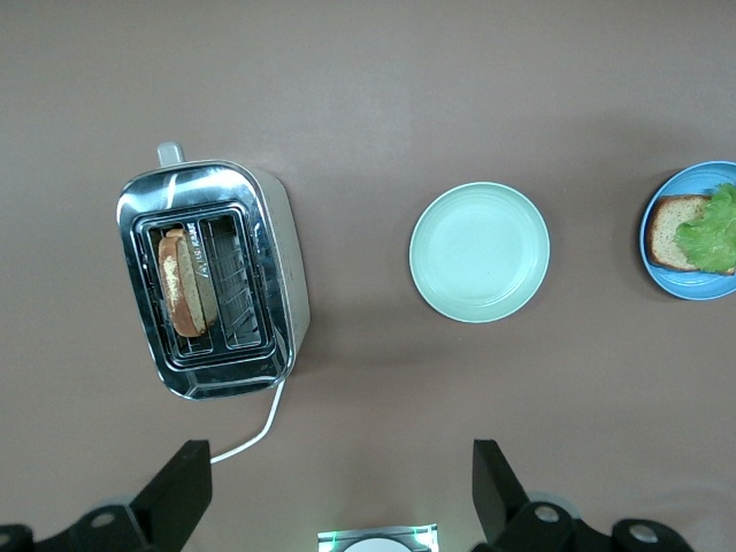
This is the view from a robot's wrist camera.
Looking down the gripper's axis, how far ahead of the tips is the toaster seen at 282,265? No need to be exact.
31 centimeters
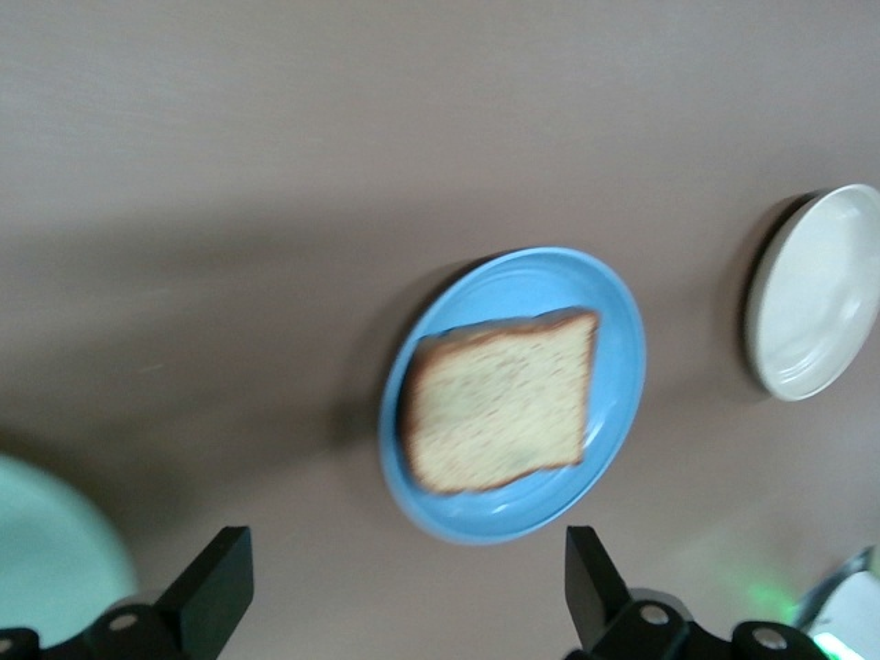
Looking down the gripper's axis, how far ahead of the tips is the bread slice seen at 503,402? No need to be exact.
17 centimeters
